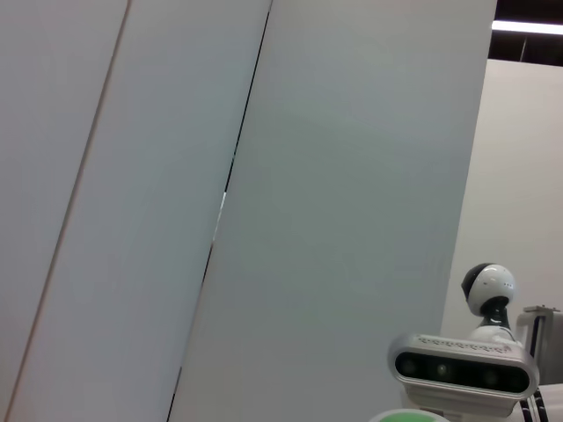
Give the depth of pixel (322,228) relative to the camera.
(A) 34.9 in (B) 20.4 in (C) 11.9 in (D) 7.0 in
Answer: A
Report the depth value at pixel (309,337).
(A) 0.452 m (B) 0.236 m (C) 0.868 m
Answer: C
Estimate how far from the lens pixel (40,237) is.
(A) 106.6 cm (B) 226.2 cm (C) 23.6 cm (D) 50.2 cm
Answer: D
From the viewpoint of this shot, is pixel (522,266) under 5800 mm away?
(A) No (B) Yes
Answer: B
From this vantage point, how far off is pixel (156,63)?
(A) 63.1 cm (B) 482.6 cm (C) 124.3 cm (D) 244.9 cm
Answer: A
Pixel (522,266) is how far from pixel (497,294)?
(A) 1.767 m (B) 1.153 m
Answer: B
